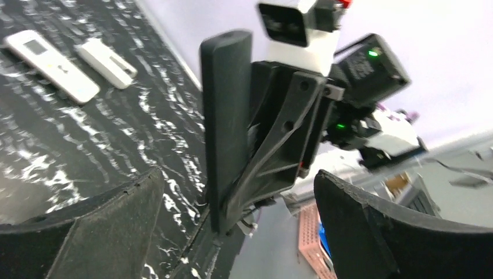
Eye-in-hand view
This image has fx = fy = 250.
Prompt: Is the remote at column 28, row 45 leftward or rightward of the gripper? Tell me briefly.
Response: Left for the remote at column 28, row 45.

Prompt: How far to go forward till I'm level with the remote at column 28, row 45? Tell me briefly.
Response: Roughly 27.7 cm ahead of the tips.

